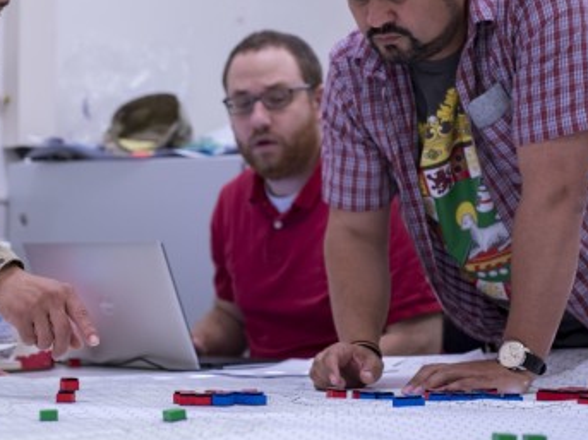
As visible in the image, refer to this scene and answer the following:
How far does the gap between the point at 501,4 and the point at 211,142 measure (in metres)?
1.76

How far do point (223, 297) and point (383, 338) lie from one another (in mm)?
507

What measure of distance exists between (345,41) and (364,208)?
0.27 metres

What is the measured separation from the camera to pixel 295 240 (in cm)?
286

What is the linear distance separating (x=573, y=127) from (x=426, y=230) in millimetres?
370

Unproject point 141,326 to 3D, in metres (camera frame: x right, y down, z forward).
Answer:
(-0.27, 0.19, 2.37)

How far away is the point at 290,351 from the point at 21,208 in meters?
1.20

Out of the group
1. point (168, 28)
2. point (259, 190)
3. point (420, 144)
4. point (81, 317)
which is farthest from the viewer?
point (168, 28)

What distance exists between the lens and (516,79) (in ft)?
6.11

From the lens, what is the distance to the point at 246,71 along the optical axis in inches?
120

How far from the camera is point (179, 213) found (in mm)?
3440

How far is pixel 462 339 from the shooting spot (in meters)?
2.87

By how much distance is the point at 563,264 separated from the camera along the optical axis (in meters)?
1.79

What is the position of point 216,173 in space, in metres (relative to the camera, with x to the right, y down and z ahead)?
(-0.20, -0.12, 3.39)

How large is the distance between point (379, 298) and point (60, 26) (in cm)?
207

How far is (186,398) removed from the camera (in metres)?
1.62

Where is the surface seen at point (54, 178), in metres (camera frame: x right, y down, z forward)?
(-0.66, -0.11, 3.65)

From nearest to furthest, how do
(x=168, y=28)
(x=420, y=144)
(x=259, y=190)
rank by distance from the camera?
(x=420, y=144) → (x=259, y=190) → (x=168, y=28)

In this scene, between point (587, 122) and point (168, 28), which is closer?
point (587, 122)

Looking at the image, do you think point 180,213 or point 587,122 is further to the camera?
point 180,213

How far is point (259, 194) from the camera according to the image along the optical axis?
2967 mm

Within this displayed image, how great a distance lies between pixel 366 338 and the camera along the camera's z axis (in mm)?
2069

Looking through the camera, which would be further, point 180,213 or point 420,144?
point 180,213
